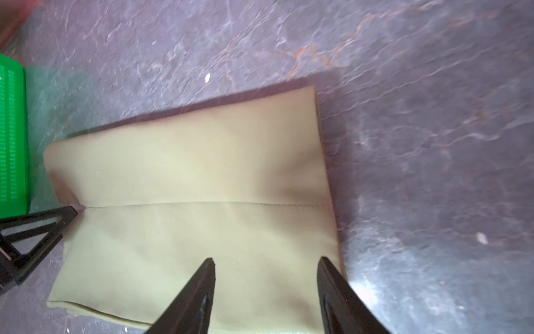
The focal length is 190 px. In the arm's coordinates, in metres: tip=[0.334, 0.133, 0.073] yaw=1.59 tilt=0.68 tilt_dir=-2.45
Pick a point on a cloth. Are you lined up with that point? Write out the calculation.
Cloth: at (195, 186)
Where the gripper would land if it went straight down: (294, 235)
Error right in the image ≈ -0.090 m
Error up in the image ≈ 0.034 m
Image right, in the arm's axes = (cos(yaw), sin(yaw)) = (cos(1.59), sin(1.59)) = (-0.019, 1.000)
Image up, in the arm's axes = (-sin(yaw), cos(yaw)) = (-1.000, -0.019)
Move = error right × image right + error up × image up = -0.090 × (-0.019, 1.000) + 0.034 × (-1.000, -0.019) = (-0.032, -0.091) m
New position = tip + move = (0.334, 0.133) + (-0.032, -0.091) = (0.302, 0.042) m
Length of the move = √((-0.032)² + (-0.091)²) = 0.096 m
Lined up (within 0.02 m)? 0.096 ≥ 0.02, so no
